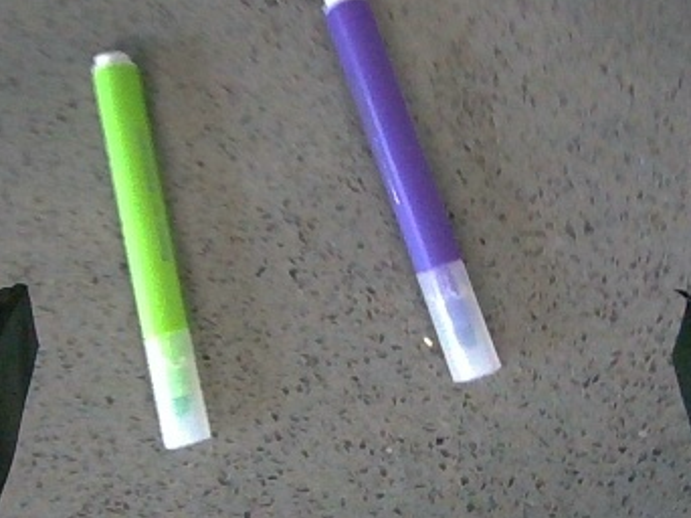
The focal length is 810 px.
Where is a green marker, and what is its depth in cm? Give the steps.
Position in the image: (120, 90)
Endpoints: (111, 53), (188, 444)
Size in pixels = sqrt((188 - 111)**2 + (444 - 53)**2) = 399 px
Actual size ~ 13.1 cm
Depth = focal length * actual size / size in pixels = 810 * 13.1 / 399 = 26.6 cm
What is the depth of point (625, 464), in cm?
24.0
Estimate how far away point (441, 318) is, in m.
0.25
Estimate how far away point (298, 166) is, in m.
0.27
